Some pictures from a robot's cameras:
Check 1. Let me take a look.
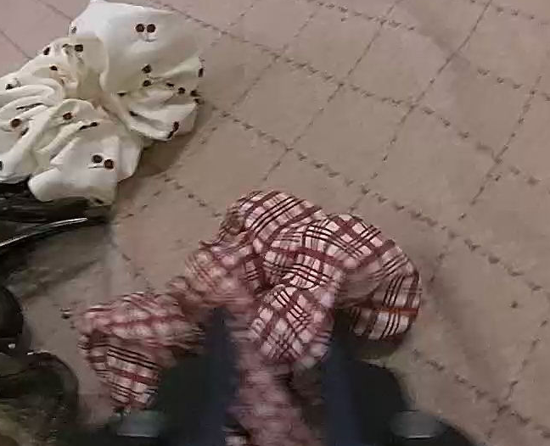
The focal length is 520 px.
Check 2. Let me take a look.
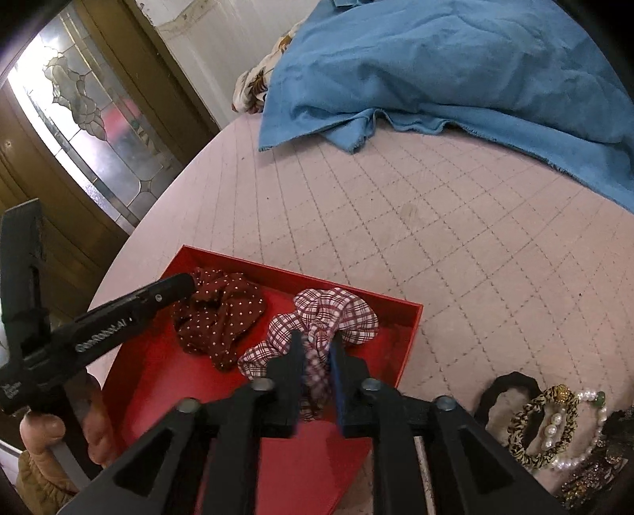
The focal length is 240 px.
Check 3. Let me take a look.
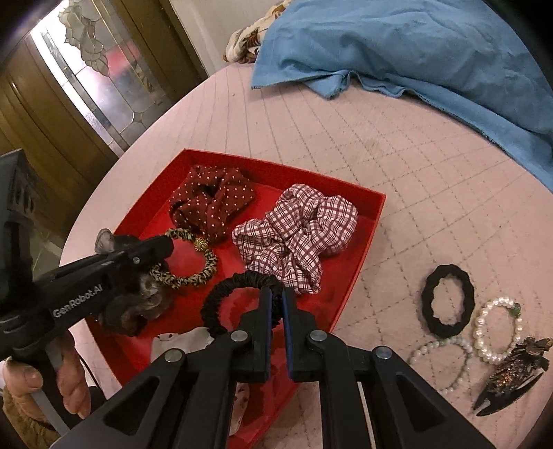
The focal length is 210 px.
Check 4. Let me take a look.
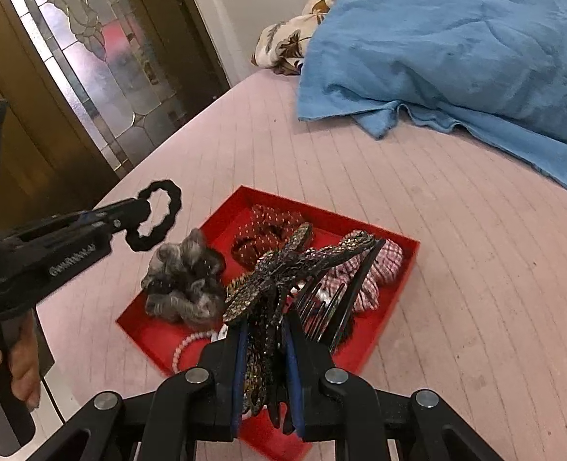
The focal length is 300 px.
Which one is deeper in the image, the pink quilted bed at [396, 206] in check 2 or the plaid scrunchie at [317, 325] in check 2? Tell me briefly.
I'd go with the pink quilted bed.
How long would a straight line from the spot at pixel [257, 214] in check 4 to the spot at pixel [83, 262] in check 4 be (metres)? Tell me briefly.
Around 0.234m, point to point.
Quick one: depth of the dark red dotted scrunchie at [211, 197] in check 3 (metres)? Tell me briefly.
Estimated at 0.196m.
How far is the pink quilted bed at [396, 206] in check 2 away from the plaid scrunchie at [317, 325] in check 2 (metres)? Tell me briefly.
approx 0.148m
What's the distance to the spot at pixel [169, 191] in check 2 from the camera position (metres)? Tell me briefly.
The depth is 0.484m.
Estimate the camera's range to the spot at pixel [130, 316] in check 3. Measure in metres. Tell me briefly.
0.138m.
